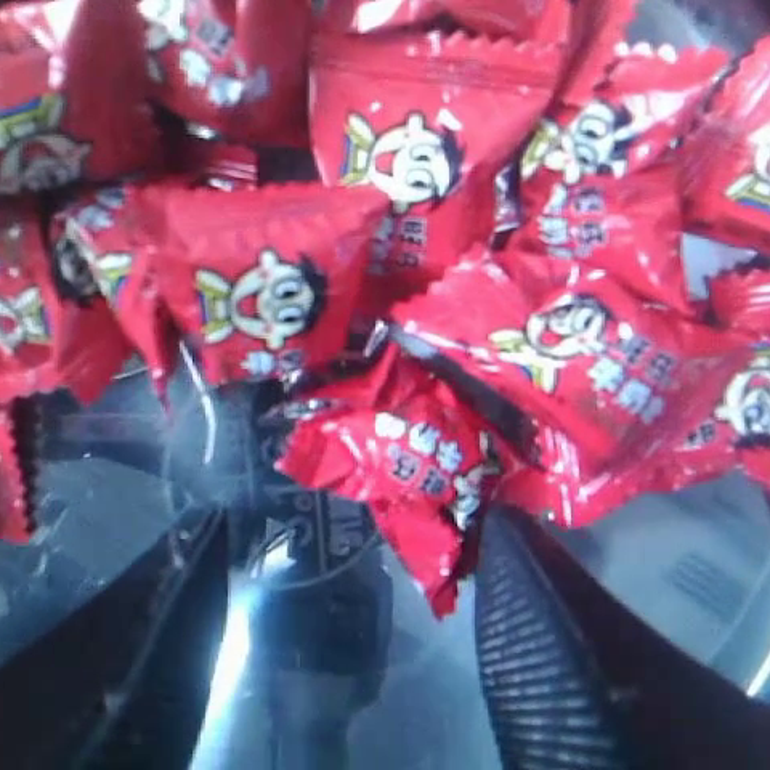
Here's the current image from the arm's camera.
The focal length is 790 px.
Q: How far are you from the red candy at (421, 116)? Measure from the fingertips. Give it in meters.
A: 0.07 meters from the fingertips.
